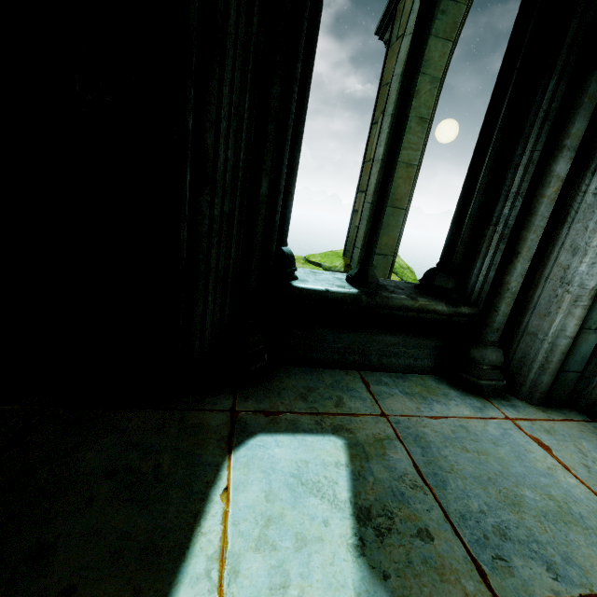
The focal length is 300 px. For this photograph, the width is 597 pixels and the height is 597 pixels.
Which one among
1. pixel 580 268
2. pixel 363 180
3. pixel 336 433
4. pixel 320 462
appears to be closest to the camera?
pixel 320 462

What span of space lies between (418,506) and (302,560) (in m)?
0.68

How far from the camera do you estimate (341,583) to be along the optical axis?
1166 mm

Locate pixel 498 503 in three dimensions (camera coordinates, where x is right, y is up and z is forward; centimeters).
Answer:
(110, -112, 163)

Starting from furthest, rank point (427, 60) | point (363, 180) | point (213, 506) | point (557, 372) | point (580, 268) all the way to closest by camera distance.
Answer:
point (363, 180) → point (427, 60) → point (557, 372) → point (580, 268) → point (213, 506)

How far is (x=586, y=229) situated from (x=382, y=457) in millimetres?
2310

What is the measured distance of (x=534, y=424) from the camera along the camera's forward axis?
239 centimetres

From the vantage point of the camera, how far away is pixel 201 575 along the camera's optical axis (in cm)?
112

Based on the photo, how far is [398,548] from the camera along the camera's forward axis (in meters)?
1.32

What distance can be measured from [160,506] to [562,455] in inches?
102

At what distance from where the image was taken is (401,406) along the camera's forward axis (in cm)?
233

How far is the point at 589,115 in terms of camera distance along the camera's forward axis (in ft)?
7.12

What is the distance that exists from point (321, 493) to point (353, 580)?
368 mm

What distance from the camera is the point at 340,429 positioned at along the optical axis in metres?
1.97

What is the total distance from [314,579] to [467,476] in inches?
44.4

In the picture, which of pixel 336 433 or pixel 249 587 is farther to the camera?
pixel 336 433

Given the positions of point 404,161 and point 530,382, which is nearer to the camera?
point 530,382

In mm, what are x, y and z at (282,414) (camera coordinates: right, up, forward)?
(-110, -784, 2016)

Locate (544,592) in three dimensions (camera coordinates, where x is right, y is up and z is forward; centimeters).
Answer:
(103, -124, 125)

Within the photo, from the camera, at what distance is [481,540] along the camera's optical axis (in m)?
1.42

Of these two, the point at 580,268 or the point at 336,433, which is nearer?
the point at 336,433

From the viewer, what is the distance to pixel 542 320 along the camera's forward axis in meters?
2.54

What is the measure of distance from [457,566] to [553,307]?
215 centimetres
